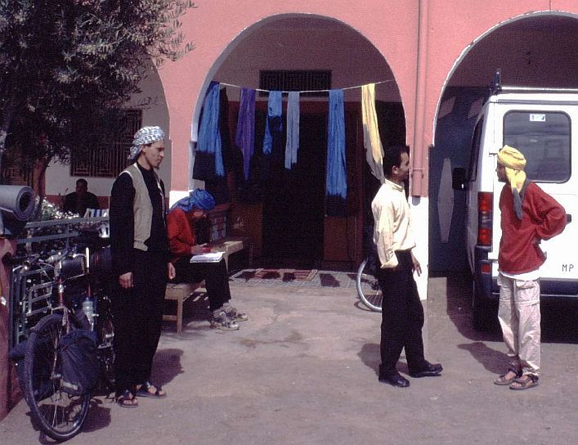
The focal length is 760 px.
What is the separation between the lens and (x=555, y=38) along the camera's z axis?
35.8 feet

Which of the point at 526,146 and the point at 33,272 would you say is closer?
the point at 33,272

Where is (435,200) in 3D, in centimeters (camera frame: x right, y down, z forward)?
(218, -33, 1131)

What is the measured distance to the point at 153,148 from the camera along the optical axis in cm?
507

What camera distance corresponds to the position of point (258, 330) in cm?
754

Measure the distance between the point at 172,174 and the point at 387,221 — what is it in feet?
14.2

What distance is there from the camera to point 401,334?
571 cm

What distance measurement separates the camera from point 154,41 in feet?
21.3

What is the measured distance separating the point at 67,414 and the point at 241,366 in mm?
1863

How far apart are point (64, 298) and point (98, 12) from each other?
7.96 feet

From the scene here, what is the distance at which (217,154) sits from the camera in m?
9.37

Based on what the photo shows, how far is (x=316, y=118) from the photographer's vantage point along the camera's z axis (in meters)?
11.6

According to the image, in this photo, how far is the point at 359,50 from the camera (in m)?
11.3

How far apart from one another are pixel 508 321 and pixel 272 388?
6.15 feet

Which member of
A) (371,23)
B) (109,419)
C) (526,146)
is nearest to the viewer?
(109,419)

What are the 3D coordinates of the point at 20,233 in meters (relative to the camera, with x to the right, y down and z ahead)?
(-1.73, 0.07, 4.88)

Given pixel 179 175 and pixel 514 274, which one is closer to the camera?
pixel 514 274

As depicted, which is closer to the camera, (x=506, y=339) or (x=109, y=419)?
(x=109, y=419)

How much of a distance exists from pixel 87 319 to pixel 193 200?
2.51 m

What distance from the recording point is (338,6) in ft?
29.5

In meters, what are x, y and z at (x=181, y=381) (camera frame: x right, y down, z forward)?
(-0.82, 1.21, 5.80)

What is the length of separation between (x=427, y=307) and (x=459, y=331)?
121 centimetres

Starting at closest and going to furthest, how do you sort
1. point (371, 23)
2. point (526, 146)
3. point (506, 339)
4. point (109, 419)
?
point (109, 419) < point (506, 339) < point (526, 146) < point (371, 23)
